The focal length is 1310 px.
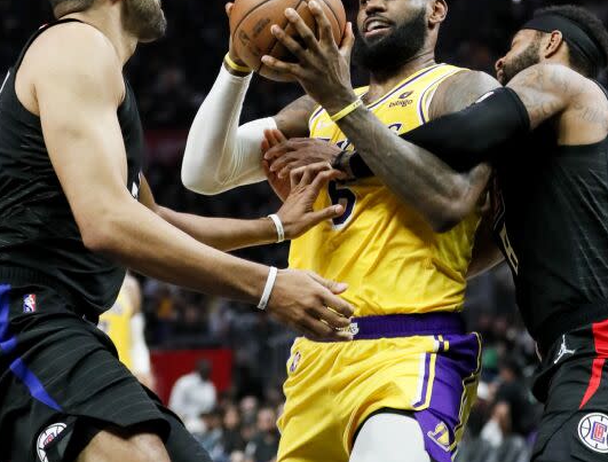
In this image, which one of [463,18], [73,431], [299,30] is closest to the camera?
[73,431]

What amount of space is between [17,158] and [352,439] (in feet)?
5.25

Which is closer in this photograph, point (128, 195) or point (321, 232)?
point (128, 195)

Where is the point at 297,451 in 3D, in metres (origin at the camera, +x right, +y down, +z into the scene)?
(-0.03, 0.85, 5.10)

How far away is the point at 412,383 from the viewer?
4726mm

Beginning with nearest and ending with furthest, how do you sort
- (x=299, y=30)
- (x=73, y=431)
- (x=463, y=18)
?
(x=73, y=431) < (x=299, y=30) < (x=463, y=18)

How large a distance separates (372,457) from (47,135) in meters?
1.58

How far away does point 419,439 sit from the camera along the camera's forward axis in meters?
4.61

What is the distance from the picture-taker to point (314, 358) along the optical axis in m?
5.07

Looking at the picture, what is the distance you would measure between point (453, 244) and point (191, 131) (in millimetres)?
1308

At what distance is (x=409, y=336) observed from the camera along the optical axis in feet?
16.0

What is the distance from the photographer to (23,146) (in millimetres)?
4225

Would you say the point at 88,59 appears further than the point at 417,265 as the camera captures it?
No

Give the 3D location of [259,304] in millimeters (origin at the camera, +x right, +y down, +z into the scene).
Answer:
(-141, 231, 4147)

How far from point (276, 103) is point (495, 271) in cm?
665

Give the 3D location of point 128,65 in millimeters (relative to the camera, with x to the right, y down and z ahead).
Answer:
(-3566, -3357, 26745)

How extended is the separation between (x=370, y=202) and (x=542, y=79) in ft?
2.65

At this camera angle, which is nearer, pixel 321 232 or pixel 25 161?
pixel 25 161

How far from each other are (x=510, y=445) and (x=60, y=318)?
9.51 meters

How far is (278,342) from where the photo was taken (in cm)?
1748

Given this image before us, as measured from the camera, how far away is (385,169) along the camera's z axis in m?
4.74

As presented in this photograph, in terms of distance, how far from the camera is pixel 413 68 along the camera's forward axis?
5.36 meters

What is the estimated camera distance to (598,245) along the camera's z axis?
4.75m
